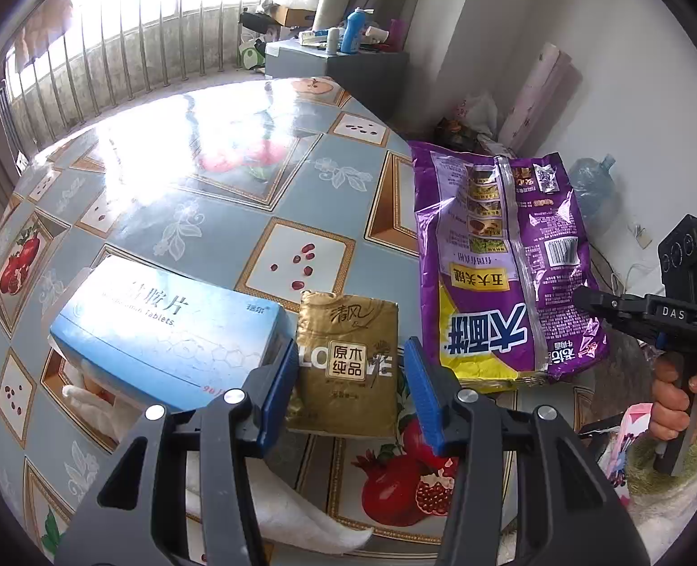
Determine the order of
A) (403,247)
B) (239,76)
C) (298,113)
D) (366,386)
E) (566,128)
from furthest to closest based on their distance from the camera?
1. (239,76)
2. (566,128)
3. (298,113)
4. (403,247)
5. (366,386)

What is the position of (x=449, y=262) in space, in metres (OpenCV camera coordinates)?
(0.071, -0.014, 0.186)

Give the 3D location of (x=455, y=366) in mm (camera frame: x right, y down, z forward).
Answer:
(67, 53, 159)

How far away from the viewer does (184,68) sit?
1.313 m

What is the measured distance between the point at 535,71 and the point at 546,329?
1502 mm

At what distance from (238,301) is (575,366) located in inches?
9.03

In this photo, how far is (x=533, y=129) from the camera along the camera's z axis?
3.757 ft

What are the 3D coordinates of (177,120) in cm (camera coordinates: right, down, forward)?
(-22.7, -21.2, 26.7)

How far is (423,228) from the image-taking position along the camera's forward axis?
0.629ft

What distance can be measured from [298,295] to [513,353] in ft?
0.497

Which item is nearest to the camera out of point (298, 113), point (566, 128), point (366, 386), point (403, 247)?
point (366, 386)

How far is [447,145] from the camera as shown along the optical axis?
1.141 m

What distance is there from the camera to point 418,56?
3.241ft

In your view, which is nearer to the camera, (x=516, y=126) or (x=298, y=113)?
(x=298, y=113)

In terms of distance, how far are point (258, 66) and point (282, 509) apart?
2.234 metres

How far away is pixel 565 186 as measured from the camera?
189 millimetres

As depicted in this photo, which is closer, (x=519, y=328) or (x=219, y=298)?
(x=219, y=298)

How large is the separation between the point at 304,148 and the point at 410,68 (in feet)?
4.213

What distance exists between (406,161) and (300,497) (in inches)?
12.04

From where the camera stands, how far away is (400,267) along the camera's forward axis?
0.200 metres

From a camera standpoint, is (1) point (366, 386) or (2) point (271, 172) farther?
(2) point (271, 172)

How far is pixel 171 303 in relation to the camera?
11.9 centimetres

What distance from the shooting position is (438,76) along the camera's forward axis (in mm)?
988
